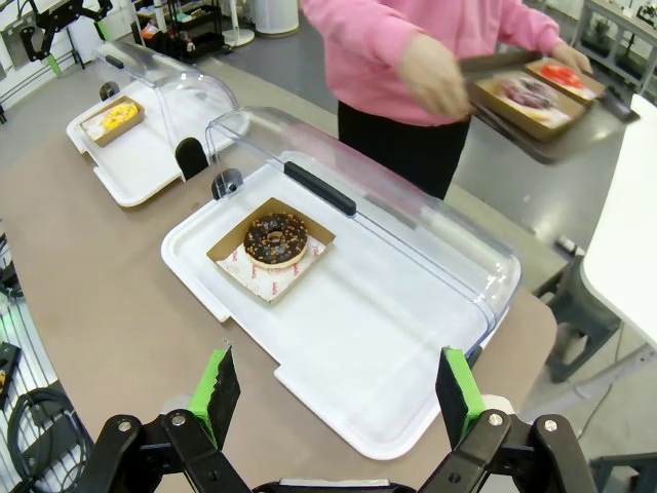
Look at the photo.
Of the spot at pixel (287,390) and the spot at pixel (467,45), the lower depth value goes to the spot at pixel (287,390).
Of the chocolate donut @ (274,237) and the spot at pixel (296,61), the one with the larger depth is the spot at pixel (296,61).
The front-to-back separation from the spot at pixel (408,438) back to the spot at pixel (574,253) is 128 cm.
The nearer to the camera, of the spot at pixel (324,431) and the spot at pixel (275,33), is the spot at pixel (324,431).
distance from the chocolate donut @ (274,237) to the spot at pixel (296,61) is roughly 249 cm
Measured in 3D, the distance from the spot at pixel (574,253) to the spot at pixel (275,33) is 282 cm.
